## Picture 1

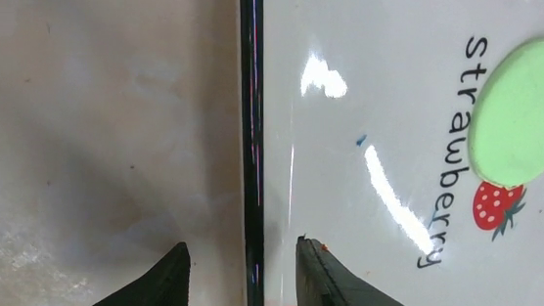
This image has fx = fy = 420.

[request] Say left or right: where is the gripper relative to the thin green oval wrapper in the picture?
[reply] left
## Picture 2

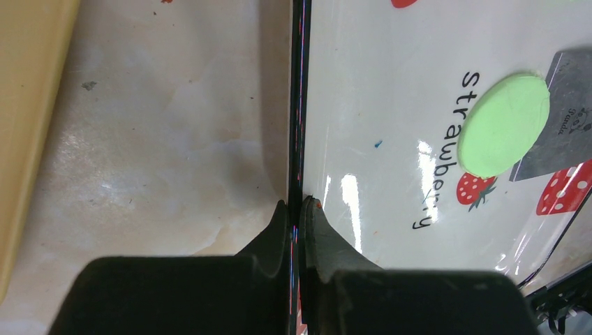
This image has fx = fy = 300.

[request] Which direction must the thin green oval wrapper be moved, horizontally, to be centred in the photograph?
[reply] left
